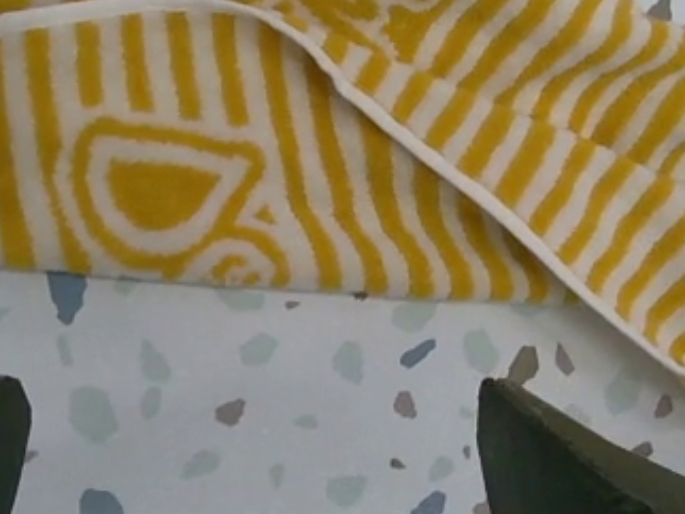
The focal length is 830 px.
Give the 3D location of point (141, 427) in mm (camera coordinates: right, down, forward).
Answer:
(-67, 57, 274)

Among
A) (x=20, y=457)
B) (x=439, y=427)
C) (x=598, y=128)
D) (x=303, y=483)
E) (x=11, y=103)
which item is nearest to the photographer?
(x=20, y=457)

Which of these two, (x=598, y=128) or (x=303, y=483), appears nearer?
(x=303, y=483)

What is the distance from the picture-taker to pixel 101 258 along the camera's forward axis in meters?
0.261

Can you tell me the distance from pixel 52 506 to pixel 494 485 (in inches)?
6.95

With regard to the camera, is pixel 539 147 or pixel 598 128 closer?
pixel 539 147

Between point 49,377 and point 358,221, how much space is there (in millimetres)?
118

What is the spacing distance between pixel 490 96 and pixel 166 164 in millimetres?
129

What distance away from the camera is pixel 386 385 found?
309 millimetres

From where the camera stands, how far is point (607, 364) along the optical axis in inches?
13.65

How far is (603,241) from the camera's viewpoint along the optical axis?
0.317m

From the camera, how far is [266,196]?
0.930 feet

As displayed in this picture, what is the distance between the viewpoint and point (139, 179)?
26.6cm

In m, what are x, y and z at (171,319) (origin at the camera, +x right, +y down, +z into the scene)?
(-0.058, 0.021, 0.280)

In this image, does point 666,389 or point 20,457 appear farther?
point 666,389

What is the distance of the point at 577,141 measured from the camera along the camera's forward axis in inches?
12.48

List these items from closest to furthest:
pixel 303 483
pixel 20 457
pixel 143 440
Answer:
pixel 20 457 → pixel 143 440 → pixel 303 483

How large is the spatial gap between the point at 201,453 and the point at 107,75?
130 mm

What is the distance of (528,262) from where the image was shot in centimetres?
31.9

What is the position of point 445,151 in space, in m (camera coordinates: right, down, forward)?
(0.036, -0.037, 0.293)

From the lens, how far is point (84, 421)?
0.267m

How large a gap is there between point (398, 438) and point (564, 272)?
0.085 m

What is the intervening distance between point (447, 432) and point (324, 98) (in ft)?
0.437
